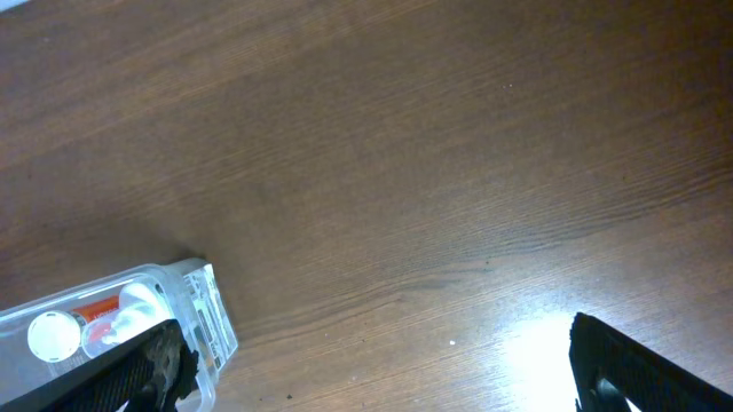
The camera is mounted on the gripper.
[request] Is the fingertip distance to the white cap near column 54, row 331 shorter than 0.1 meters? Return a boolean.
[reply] False
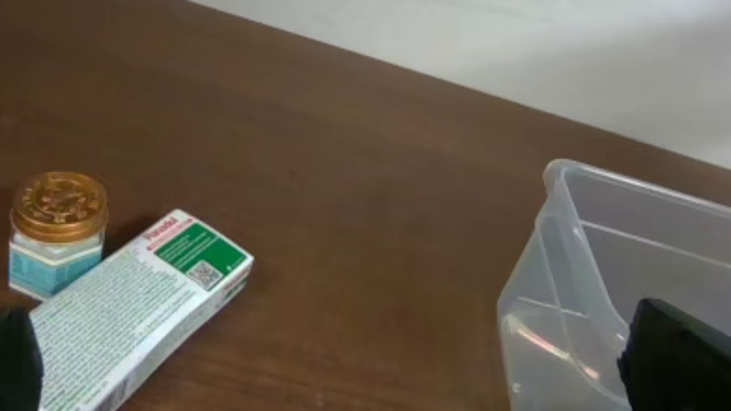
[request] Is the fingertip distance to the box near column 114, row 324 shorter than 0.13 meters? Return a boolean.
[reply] False
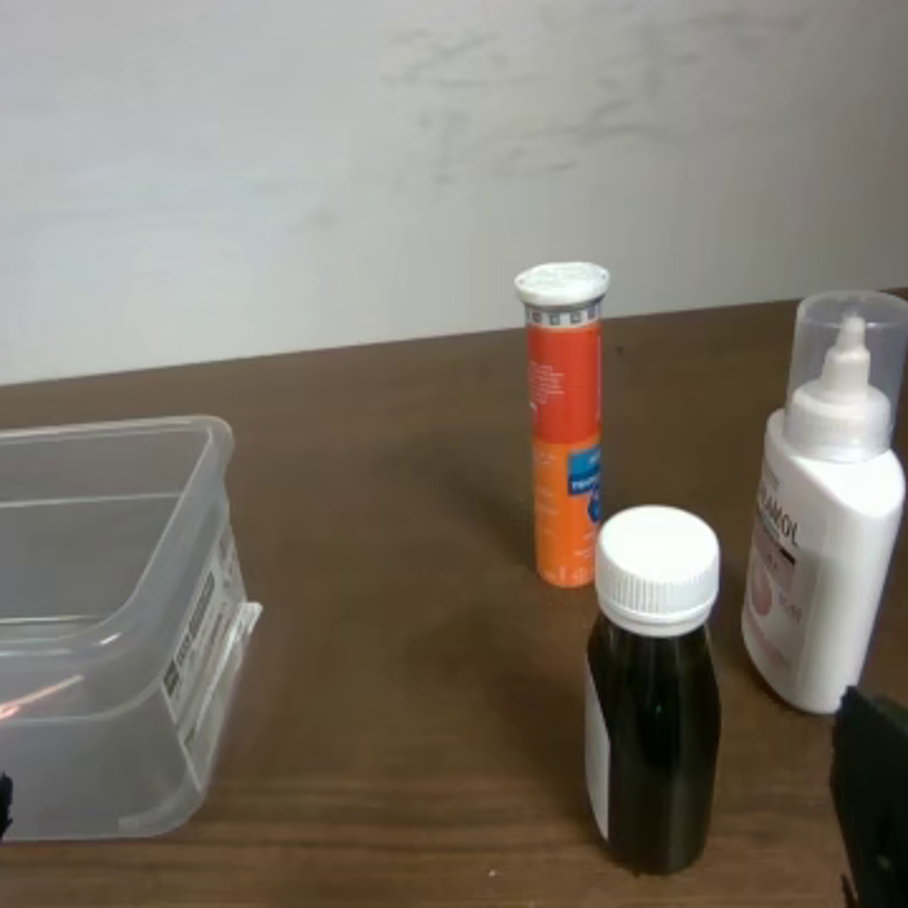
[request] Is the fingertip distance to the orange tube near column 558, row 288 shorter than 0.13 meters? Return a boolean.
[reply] False
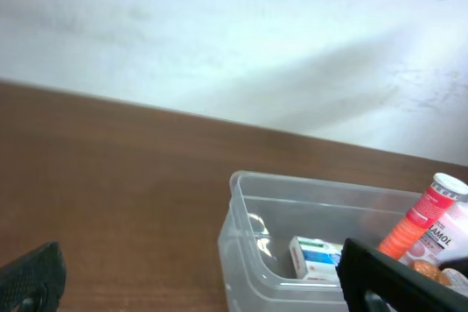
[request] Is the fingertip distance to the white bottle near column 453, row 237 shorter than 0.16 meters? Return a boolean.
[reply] False
